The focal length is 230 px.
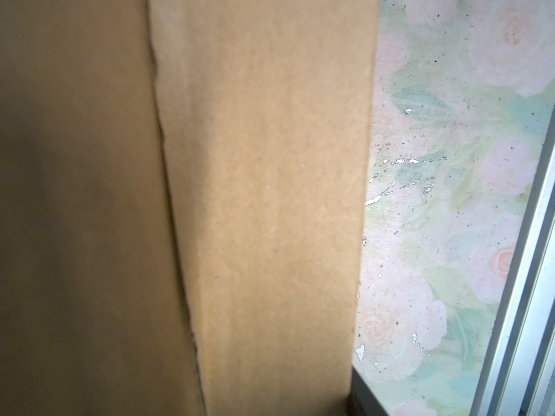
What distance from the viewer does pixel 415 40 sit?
0.215 meters

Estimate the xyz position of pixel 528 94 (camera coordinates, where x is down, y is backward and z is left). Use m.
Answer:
(-0.090, -0.214, -0.215)

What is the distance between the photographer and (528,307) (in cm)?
22.3

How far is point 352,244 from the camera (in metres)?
0.058

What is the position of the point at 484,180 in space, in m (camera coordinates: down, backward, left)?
(-0.023, -0.219, -0.189)

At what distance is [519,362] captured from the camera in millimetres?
226

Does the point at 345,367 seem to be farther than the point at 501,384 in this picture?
No

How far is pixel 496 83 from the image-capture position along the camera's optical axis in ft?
0.704

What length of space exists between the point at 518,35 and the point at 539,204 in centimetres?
13.6

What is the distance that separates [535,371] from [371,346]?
6.42 inches

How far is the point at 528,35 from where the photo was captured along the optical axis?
21.2 centimetres

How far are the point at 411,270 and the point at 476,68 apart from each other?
0.175 m

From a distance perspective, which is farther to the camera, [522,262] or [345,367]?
[522,262]

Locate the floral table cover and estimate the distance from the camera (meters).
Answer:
(454,180), 0.220 meters

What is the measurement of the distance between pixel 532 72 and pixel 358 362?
0.290m

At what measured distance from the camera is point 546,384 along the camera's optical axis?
0.225m

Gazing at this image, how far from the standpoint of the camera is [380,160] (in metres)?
0.222

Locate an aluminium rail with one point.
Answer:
(554,216)
